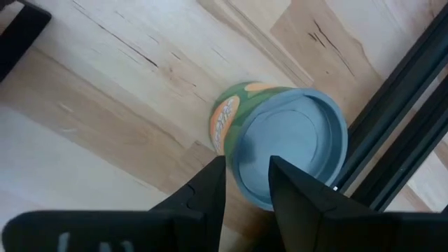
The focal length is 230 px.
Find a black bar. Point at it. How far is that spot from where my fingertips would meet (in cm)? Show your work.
Where the fingertips would meet: pixel (249, 166), depth ≈ 10.9 cm
Black bar: pixel (399, 105), depth ≈ 19.7 cm
Ahead = object depth - fingertip depth = 19.7 - 10.9 = 8.8 cm
Right of the fingertips ≈ 13.9 cm
Down from the fingertips ≈ -3.8 cm
Straight-line distance = √(ahead² + right² + down²) = √(8.8² + 13.9² + (-3.8)²) = 16.9 cm
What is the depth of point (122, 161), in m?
0.145
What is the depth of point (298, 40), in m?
0.168
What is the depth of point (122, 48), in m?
0.131
